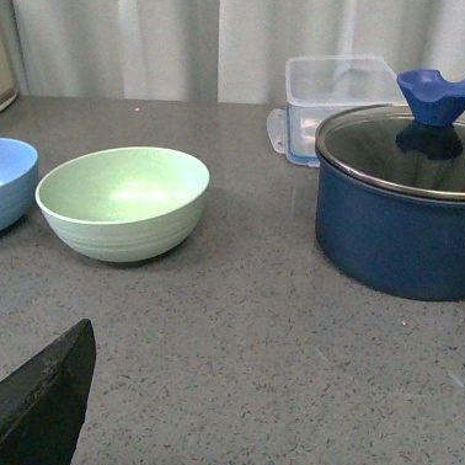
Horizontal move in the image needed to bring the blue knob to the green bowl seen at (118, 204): left.
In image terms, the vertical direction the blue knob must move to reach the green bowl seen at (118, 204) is down.
